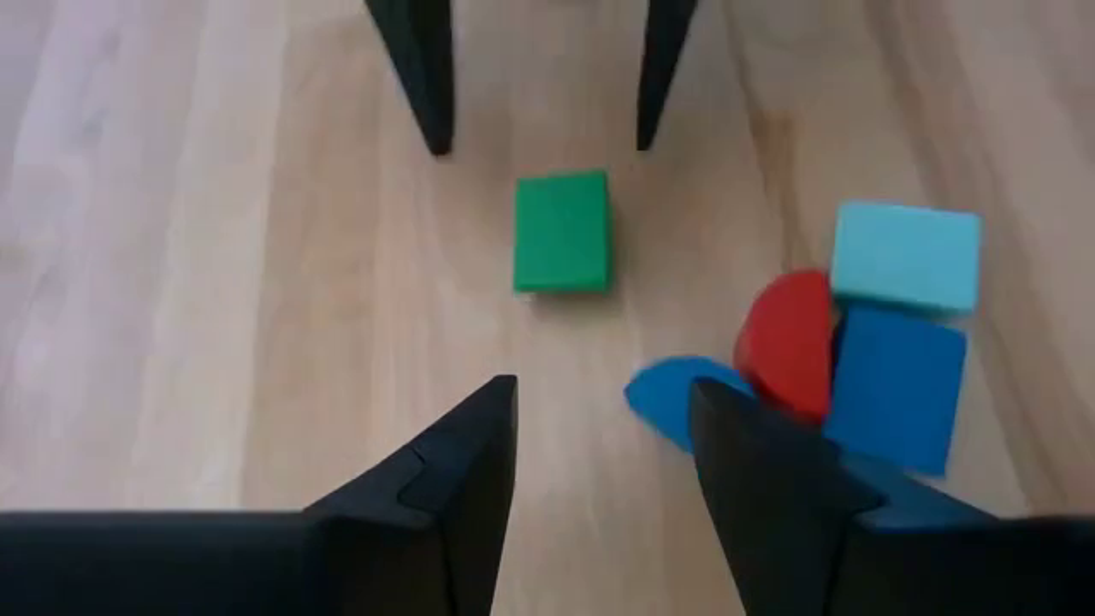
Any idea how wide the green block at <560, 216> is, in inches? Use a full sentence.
The width of the green block at <560, 216> is 1.2 in.

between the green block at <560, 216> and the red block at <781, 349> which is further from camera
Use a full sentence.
Out of the green block at <560, 216> and the red block at <781, 349>, the one further from the camera is the green block.

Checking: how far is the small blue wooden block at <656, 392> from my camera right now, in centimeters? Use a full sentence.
In camera coordinates, the small blue wooden block at <656, 392> has a depth of 14.2 cm.

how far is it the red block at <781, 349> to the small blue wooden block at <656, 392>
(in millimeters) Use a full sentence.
The straight-line distance between the red block at <781, 349> and the small blue wooden block at <656, 392> is 33 mm.

